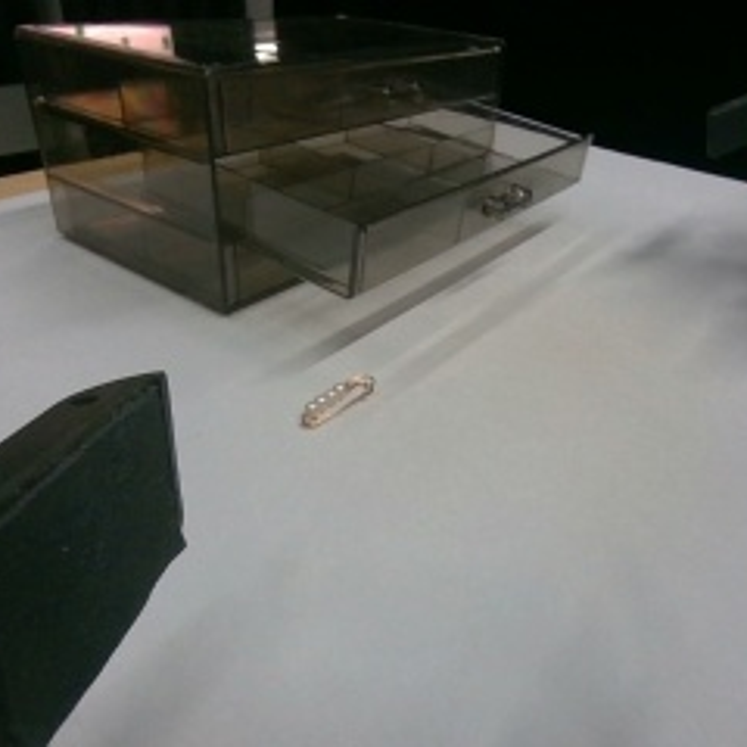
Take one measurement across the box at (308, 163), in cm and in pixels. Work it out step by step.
True size ≈ 29.1 cm
Edge pixels: (49, 171), (584, 155)
Apparent size = √((584 - 49)² + (171 - 155)²) = 535 px
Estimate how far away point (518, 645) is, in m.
0.178
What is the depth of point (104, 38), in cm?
30.7
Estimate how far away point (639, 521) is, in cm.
22.2
